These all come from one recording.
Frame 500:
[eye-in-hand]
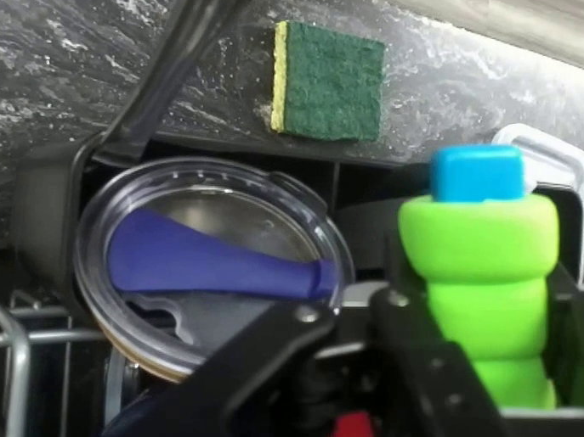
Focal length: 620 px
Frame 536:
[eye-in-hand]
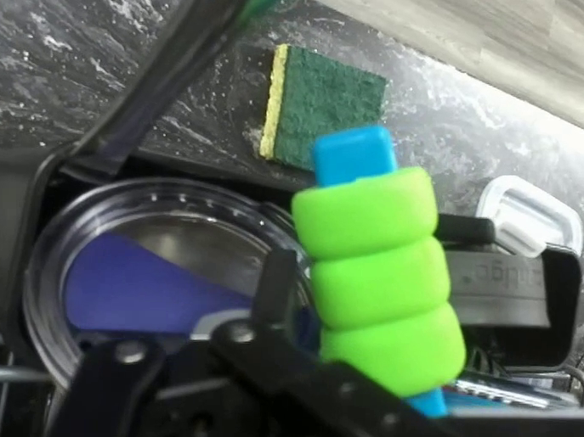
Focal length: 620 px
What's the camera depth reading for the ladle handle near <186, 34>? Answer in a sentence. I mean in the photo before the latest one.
The camera is separated from the ladle handle near <186, 34> by 13.7 cm.
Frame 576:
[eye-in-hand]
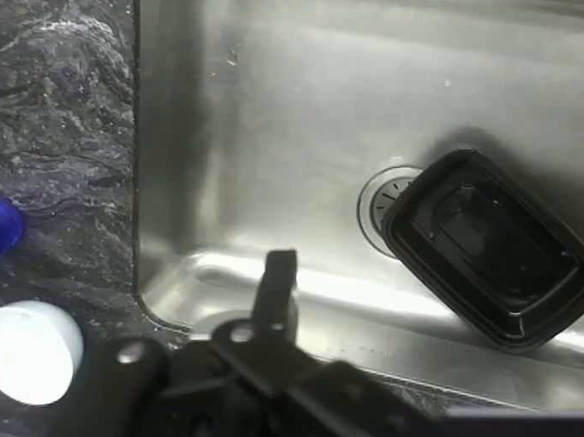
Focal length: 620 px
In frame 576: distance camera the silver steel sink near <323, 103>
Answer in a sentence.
The picture puts the silver steel sink near <323, 103> at a depth of 69.3 cm.
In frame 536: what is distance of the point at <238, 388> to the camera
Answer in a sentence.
The estimated depth of the point at <238, 388> from the camera is 11.3 cm.
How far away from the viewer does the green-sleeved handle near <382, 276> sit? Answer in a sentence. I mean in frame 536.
The camera sees the green-sleeved handle near <382, 276> at a depth of 15.2 cm.
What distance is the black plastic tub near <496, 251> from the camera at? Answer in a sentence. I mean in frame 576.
Looking through the camera, the black plastic tub near <496, 251> is about 68.5 cm away.
